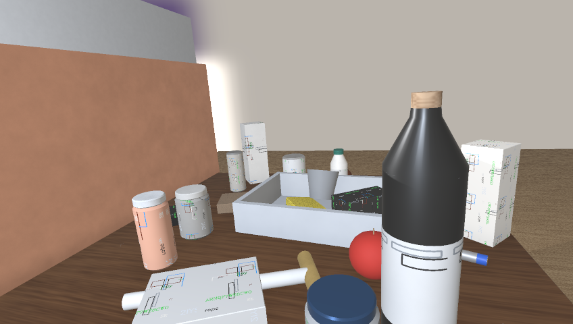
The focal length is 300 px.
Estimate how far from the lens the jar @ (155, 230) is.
55.2 centimetres

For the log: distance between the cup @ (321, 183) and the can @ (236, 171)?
32.6 centimetres

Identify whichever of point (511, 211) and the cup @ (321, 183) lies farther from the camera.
the cup @ (321, 183)

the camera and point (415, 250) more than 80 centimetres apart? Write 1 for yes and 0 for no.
0

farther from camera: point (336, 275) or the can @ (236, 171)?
the can @ (236, 171)

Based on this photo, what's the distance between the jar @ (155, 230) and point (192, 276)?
19.7 centimetres

